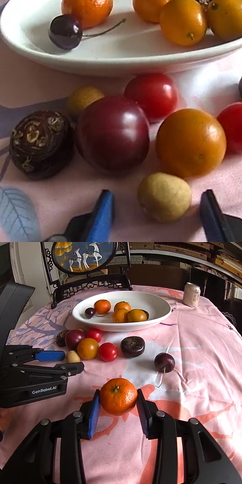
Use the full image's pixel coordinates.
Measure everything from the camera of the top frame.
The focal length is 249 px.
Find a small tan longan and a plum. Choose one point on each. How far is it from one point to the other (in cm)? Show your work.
Small tan longan: pixel (164, 203), depth ~ 11.0 cm
Plum: pixel (113, 134), depth ~ 11.6 cm
Difference across the image ~ 4.0 cm
Depth difference = 11.6 - 11.0 = 0.6 cm
Straight-line distance = sqrt(difference across the image**2 + depth difference**2) = sqrt(4.0**2 + 0.6**2) = 4.0 cm
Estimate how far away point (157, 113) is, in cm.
14.5
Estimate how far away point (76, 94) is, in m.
0.143
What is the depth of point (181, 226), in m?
0.120
